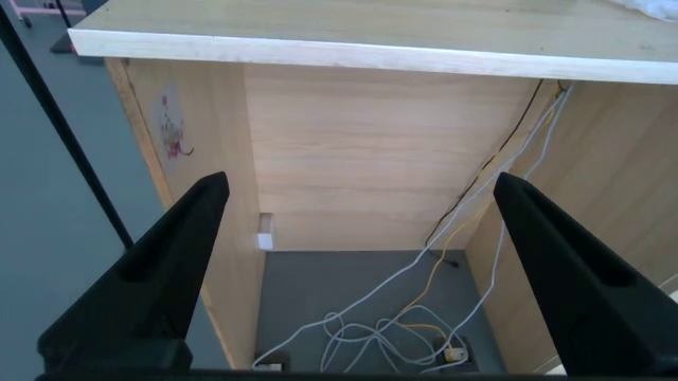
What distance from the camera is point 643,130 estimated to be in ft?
2.036

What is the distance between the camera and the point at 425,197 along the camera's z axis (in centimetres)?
104.8

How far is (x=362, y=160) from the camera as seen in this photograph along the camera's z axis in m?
0.923

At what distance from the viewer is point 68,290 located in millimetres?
1204

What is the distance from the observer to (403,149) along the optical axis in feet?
2.968

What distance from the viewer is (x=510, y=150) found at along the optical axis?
2.988ft

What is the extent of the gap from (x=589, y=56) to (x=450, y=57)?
4.51 inches

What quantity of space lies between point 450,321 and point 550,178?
52.5 cm

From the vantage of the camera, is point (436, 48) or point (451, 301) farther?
point (451, 301)

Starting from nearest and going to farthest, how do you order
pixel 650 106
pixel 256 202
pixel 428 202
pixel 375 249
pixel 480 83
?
pixel 650 106 < pixel 480 83 < pixel 256 202 < pixel 428 202 < pixel 375 249

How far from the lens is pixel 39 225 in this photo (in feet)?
4.387

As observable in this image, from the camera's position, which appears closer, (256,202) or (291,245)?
(256,202)

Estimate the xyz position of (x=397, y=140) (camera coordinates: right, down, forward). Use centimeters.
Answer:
(15.8, -15.3, 88.0)

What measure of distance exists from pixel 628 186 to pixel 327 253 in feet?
2.694

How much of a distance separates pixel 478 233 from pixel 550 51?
958 mm

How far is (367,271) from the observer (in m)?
1.163

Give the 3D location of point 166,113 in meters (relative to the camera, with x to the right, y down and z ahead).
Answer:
(-0.183, -0.095, 0.379)

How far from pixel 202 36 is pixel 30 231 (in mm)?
1544

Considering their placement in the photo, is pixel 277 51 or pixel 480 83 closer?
pixel 277 51

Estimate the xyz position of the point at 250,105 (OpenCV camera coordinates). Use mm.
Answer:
(-188, -212, 775)

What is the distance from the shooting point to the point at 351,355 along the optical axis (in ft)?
3.322

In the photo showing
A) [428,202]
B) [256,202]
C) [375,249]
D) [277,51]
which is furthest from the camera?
[375,249]

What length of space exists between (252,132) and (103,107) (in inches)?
57.28
